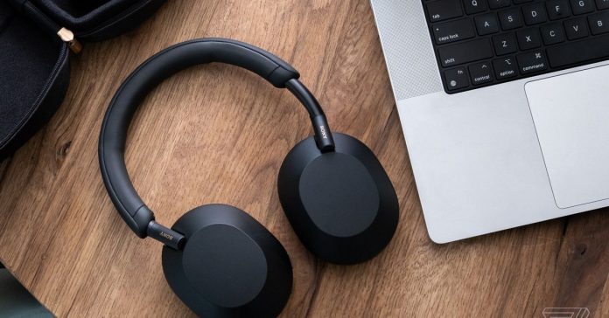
A string stretched from the laptop key located at column 465, row 52 to the headband slider arm located at column 165, row 235 would measure 10.3 inches.
The estimated depth of the spot at pixel column 309, row 37 from the camera is 27.8 inches.
Relative to the camera, the headband slider arm located at column 165, row 235 sits at a depth of 25.0 inches.
From the lens, the headphone headband located at column 158, row 75 is about 26.8 inches away.
The camera sees the spot at pixel column 416, row 72 at a depth of 26.9 inches.
From where the picture was taken, the laptop key located at column 465, row 52 is about 26.7 inches away.
The depth at the headphone ear cup located at column 339, row 199 is 25.3 inches.
